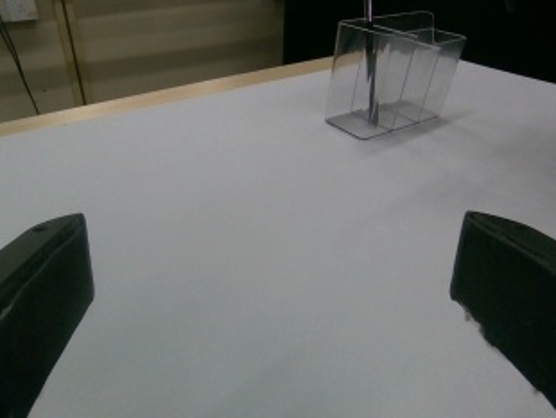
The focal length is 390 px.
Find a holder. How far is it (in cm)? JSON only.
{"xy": [397, 56], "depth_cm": 34.3}
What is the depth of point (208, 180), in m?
0.321
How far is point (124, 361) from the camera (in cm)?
18.8
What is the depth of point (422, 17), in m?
0.411
